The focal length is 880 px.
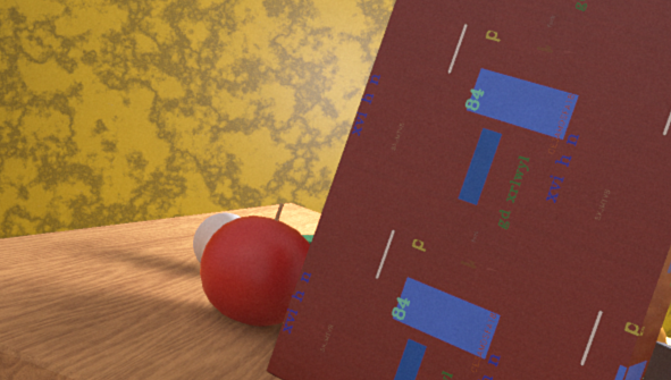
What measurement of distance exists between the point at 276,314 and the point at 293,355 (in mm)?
73

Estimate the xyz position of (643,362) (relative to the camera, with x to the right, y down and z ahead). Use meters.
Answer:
(0.135, 0.076, 0.381)

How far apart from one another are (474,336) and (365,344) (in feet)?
0.17

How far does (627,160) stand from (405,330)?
121 millimetres

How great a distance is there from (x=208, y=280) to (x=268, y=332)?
4.6 centimetres

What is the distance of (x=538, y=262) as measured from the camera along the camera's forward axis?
0.37 m

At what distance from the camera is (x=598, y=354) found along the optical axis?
1.150ft

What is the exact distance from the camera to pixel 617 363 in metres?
0.35

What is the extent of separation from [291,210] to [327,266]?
0.88m

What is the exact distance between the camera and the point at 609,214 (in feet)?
1.17

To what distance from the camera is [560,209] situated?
1.197ft

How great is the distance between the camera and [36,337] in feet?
1.19

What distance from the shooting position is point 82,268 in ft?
1.66

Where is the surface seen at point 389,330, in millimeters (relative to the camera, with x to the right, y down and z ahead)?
(24, 63, 395)

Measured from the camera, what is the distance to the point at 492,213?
1.242 feet

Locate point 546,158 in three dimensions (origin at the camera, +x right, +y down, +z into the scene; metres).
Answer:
(0.089, -0.013, 0.370)

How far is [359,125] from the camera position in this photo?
41.4 cm
